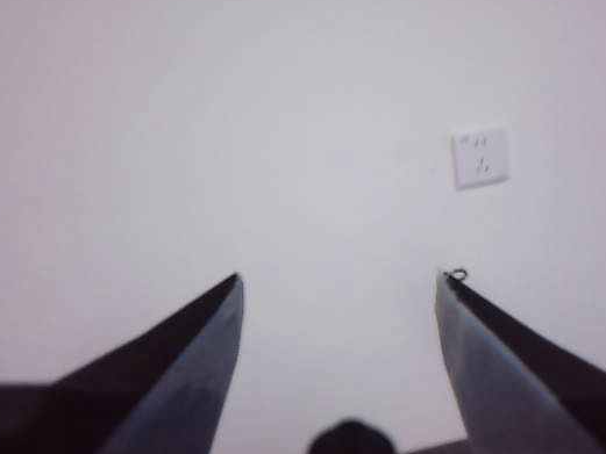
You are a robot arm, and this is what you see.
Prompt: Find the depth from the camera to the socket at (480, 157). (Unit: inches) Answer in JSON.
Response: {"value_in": 33.1}

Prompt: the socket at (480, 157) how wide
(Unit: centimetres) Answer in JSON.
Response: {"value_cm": 9.4}

